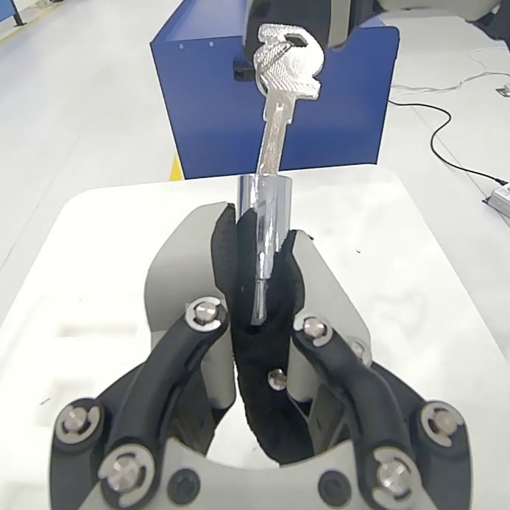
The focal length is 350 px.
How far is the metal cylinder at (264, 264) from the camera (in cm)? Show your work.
Real size: about 4.6 cm
Edge pixels: (264, 175), (264, 319)
Size in pixels = 319 - 175 = 144 px
Depth = focal length * real size / size in pixels = 350 * 4.6 / 144 = 11.2 cm
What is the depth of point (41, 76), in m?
2.86
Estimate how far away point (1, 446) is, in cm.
31.2
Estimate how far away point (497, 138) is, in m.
1.81
